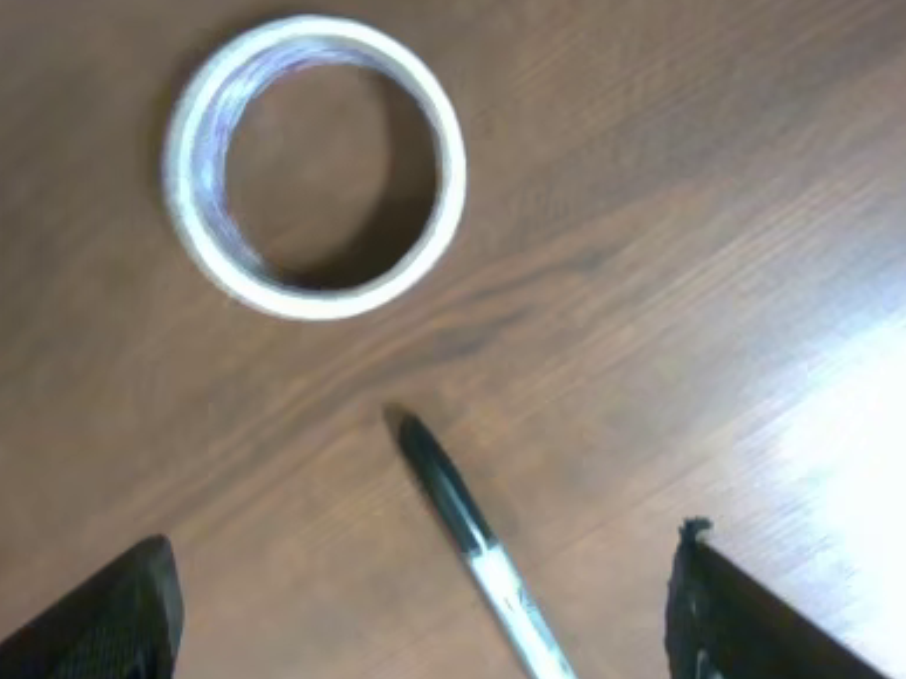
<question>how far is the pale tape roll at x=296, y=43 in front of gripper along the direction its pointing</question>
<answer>17.6 centimeters</answer>
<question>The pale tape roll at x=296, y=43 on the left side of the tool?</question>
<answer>yep</answer>
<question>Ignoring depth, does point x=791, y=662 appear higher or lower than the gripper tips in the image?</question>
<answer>lower</answer>
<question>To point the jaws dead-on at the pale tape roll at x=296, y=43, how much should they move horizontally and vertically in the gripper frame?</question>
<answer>left: 4.2 centimeters, up: 4.5 centimeters</answer>
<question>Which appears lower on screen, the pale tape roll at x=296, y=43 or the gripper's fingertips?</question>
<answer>the gripper's fingertips</answer>
